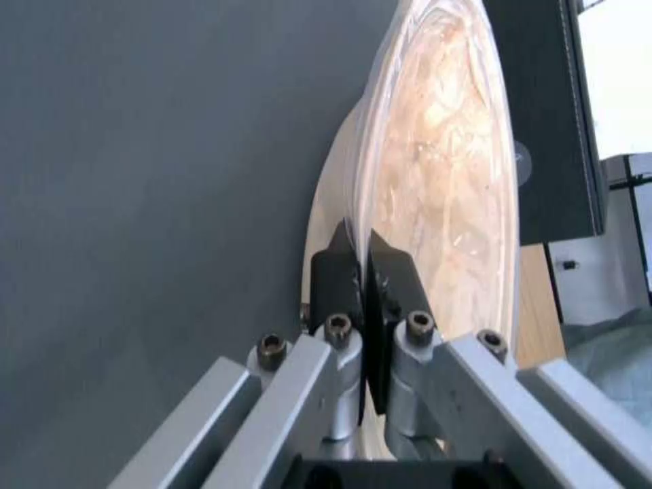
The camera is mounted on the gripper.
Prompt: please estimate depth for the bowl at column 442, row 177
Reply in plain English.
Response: The depth at the bowl at column 442, row 177 is 7.2 inches.

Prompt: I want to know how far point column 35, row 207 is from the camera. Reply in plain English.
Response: Looking through the camera, point column 35, row 207 is about 3.9 inches away.

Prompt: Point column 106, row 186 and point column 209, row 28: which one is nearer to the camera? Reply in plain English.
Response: In the comparison between point column 106, row 186 and point column 209, row 28, the closer to the camera is point column 106, row 186.

